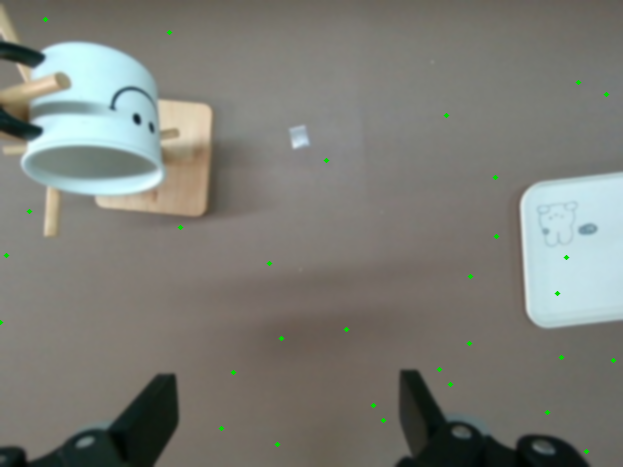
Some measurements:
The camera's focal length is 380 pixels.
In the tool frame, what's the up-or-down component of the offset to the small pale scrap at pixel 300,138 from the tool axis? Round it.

Move 7 inches up.

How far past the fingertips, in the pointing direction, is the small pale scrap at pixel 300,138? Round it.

Roughly 16 inches.

